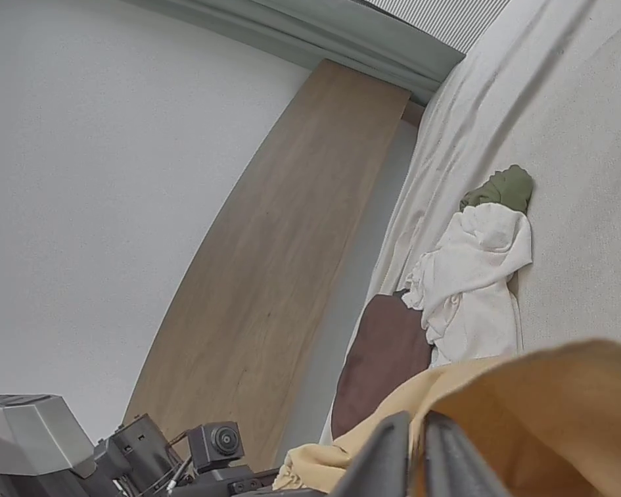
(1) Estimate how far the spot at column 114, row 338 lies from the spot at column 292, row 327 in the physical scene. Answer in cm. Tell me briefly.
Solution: My estimate is 49.5cm.
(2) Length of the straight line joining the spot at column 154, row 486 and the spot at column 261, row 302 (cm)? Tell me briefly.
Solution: approx 70.6cm
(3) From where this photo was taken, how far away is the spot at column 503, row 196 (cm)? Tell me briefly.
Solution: Estimated at 35.3cm.
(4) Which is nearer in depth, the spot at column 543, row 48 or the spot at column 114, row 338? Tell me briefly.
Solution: It's the spot at column 543, row 48.
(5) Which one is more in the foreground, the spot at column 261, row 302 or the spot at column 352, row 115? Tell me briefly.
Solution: The nearer one is the spot at column 261, row 302.
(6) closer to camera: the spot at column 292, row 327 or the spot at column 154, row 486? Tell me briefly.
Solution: the spot at column 154, row 486
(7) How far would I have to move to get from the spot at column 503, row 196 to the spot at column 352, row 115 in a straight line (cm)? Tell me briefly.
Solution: Looks like 94.2cm.
